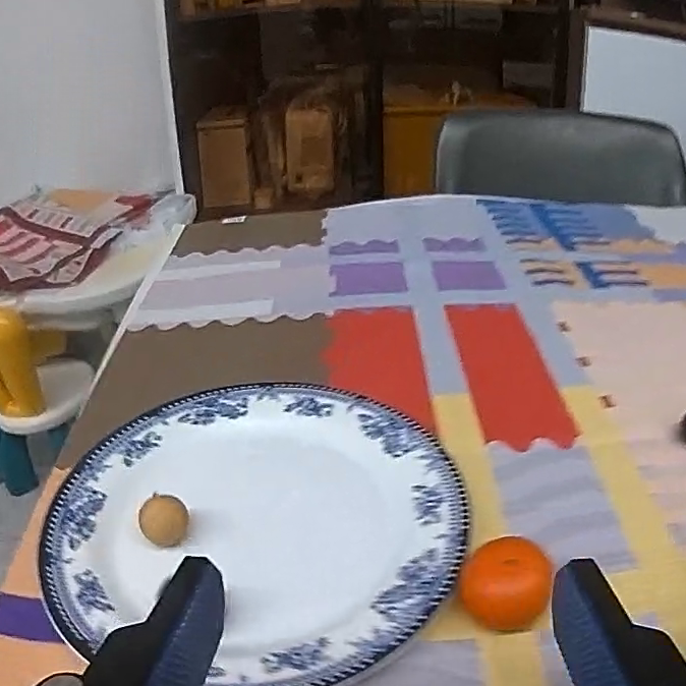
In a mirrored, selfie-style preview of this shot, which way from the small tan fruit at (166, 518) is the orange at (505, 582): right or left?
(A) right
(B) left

(B)

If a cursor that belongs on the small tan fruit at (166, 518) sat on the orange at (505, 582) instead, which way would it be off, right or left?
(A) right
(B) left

(A)

